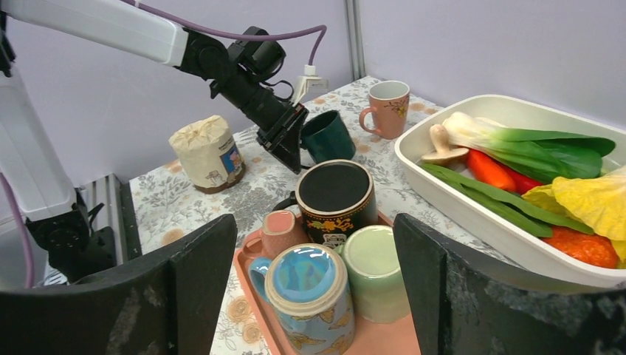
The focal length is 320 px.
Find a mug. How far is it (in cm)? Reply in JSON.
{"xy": [327, 137], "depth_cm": 55.8}
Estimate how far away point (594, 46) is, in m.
0.453
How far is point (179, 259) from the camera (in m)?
0.091
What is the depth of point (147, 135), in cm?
77.1
